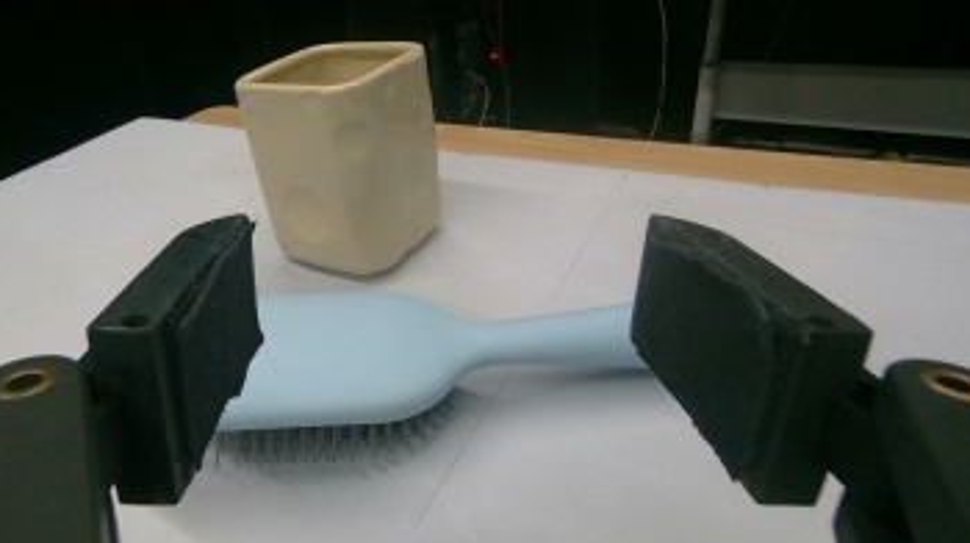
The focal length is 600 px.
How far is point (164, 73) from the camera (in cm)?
126.8
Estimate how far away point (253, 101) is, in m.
0.292
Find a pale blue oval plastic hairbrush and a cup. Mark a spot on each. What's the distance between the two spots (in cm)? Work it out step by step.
Pale blue oval plastic hairbrush: pixel (364, 358), depth ~ 21.3 cm
Cup: pixel (336, 103), depth ~ 27.0 cm
Offset across the image ~ 10.4 cm
Depth offset = 27.0 - 21.3 = 5.7 cm
Distance = sqrt(offset across the image**2 + depth offset**2) = sqrt(10.4**2 + 5.7**2) = 11.9 cm
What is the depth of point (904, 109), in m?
1.328
